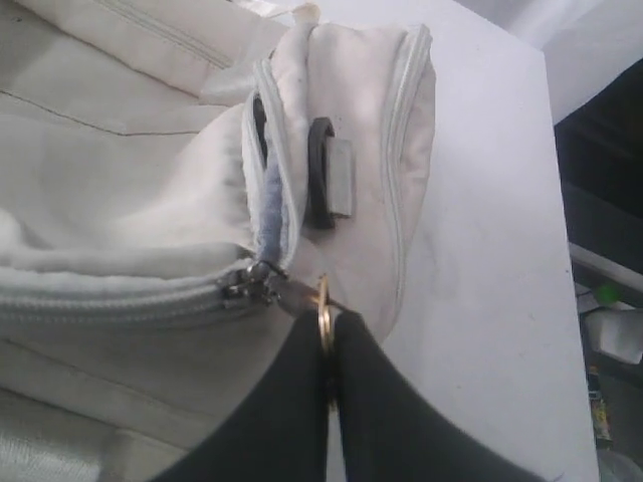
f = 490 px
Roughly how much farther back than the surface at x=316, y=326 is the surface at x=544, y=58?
57.5 cm more distance.
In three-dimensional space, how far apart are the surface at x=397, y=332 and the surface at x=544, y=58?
Approximately 50.7 cm.
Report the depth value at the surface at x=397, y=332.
35.8 cm from the camera.
